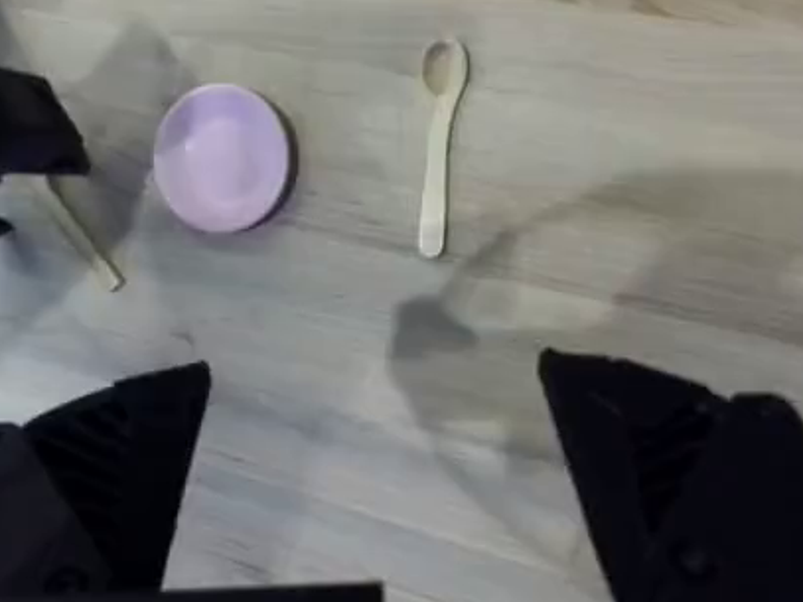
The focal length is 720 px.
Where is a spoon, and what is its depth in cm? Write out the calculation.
Location: (444, 72)
Edge pixels: (441, 253), (446, 40)
Apparent size = √((446 - 441)² + (253 - 40)²) = 213 px
Real size ≈ 10.7 cm
Depth = focal length · real size / apparent size = 720 · 10.7 / 213 = 36.2 cm
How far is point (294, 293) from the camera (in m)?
0.399
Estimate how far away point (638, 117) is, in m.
0.345
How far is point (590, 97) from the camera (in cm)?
35.0
